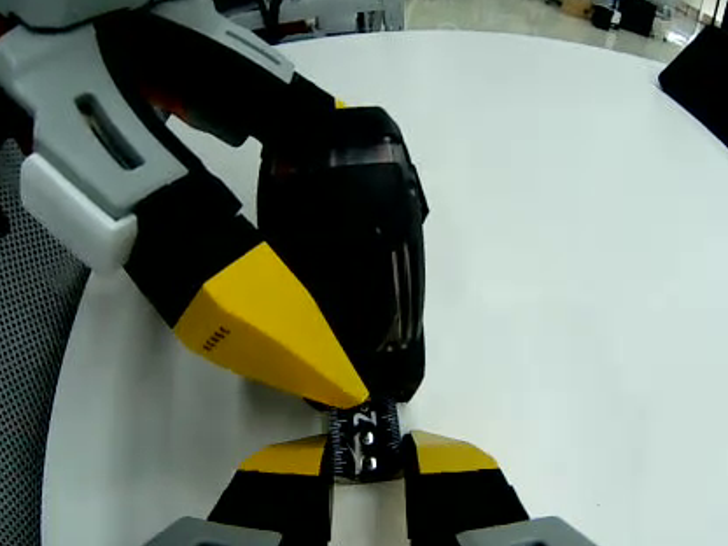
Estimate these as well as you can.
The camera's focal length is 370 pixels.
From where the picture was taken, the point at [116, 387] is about 0.138 meters away.
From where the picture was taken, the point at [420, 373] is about 0.117 meters away.
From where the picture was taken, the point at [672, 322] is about 0.140 meters away.
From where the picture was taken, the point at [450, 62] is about 0.317 meters away.
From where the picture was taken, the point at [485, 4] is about 2.959 meters away.
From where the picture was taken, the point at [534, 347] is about 0.142 meters away.
